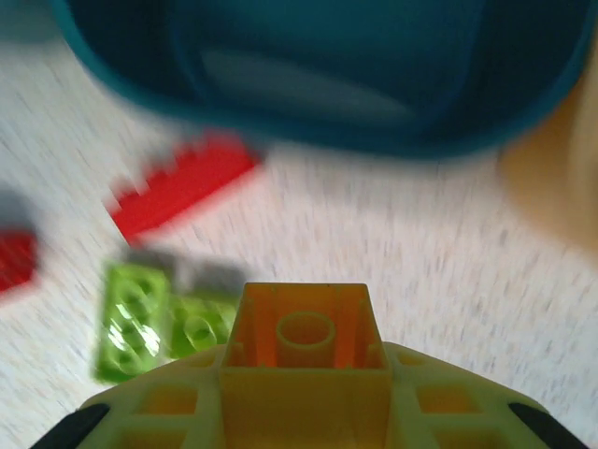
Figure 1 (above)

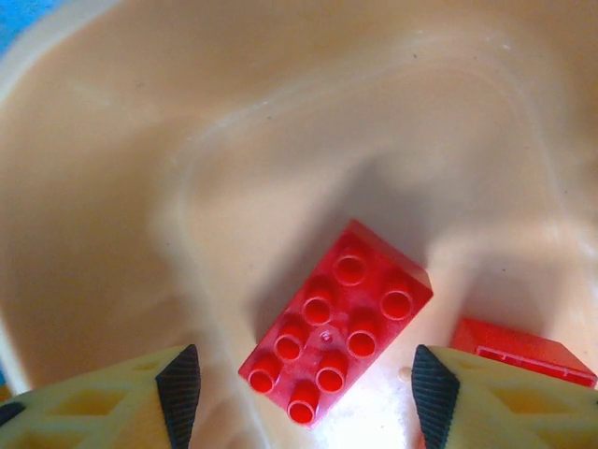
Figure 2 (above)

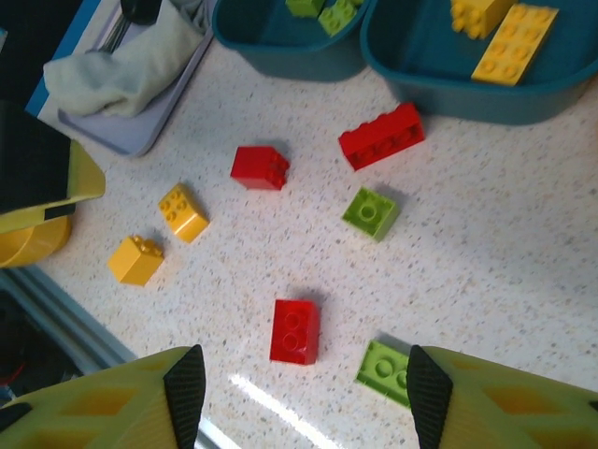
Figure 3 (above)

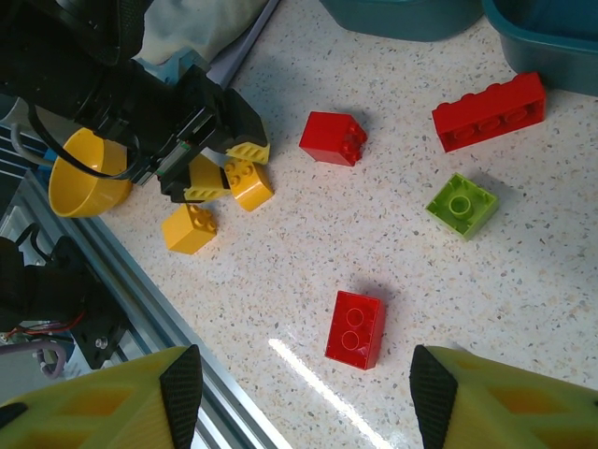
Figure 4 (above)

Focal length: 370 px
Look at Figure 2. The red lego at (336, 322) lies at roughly 114 mm from the camera.
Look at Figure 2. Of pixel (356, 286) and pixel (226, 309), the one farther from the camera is pixel (226, 309).
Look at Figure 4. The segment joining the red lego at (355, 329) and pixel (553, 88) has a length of 208 mm.
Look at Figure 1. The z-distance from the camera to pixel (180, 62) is 167 mm.
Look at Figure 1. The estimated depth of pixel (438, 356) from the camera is 188 mm.
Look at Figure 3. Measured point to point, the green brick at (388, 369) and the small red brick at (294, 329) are 74 mm apart.
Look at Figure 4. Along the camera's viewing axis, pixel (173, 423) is 74 mm out.
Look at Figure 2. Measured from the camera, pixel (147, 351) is 113 mm away.
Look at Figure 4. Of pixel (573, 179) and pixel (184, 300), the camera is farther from pixel (184, 300).
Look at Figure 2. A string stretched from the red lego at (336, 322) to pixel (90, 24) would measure 96 mm.
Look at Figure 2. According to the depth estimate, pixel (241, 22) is 80 mm from the camera.
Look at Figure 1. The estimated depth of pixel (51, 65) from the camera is 175 mm.
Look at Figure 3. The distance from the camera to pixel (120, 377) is 72 mm.
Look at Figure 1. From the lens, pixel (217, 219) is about 183 mm away.
